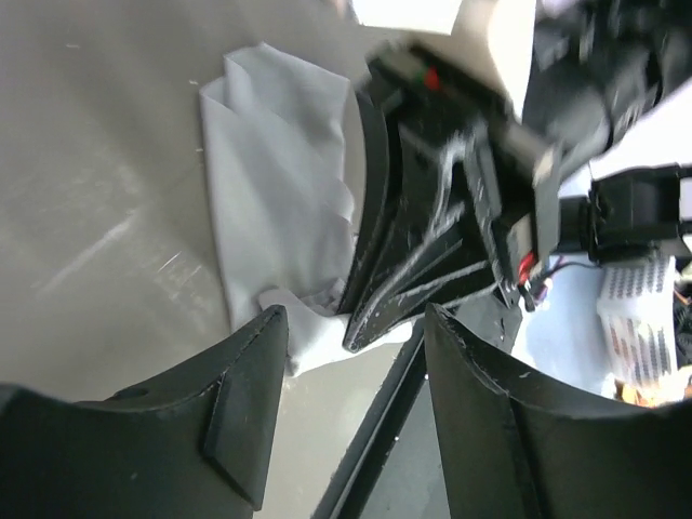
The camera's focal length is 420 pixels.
Looking at the spot at [602, 26] and the spot at [319, 79], what sits nearer the lens is the spot at [602, 26].
The depth of the spot at [58, 200] is 0.146 meters.
The camera is separated from the spot at [129, 167] by 0.164 meters.
The camera sees the spot at [215, 80] at a depth of 0.192 meters.
In this image, the depth of the spot at [644, 67] is roughly 0.149 meters.
